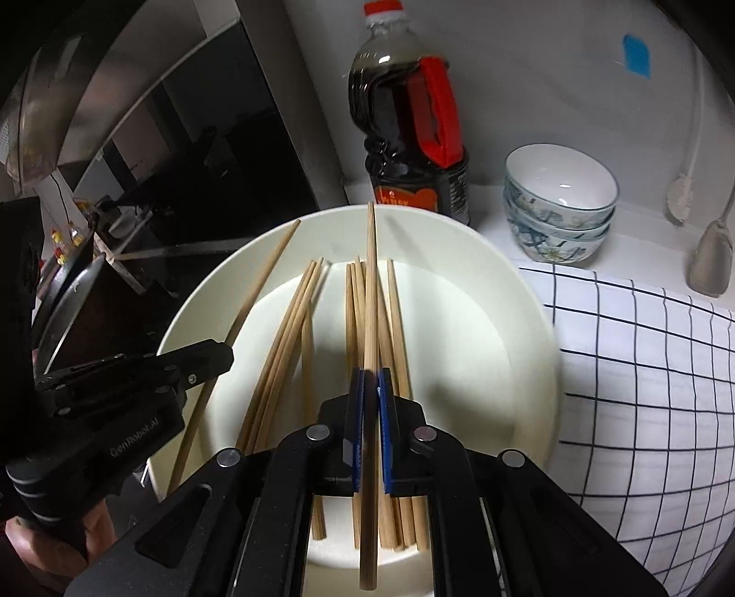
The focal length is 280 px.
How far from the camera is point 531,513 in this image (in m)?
0.044

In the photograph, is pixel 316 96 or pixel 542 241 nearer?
pixel 542 241

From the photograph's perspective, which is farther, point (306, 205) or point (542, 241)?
point (306, 205)

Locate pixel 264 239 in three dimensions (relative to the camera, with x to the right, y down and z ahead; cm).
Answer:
(-9.7, -6.9, 24.5)

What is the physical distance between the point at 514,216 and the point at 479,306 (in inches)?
3.86

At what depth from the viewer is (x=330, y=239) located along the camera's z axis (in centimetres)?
25.8

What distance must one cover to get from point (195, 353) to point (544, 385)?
18.8cm

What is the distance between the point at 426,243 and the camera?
0.733ft

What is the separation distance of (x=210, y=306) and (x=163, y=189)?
307 mm

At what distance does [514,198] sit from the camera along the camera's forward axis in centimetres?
21.3

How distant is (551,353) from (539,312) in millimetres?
25

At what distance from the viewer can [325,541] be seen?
0.136 metres

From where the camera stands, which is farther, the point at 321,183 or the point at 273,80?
the point at 321,183

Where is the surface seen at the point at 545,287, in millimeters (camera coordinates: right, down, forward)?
(161, -23, 223)

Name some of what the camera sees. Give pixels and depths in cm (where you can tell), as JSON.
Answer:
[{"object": "white checked cloth", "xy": [643, 368]}, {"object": "dark sauce bottle", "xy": [409, 138], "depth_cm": 20.1}]

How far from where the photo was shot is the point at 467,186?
0.795 feet

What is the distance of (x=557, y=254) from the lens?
0.702ft

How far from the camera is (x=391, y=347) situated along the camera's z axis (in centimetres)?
20.7
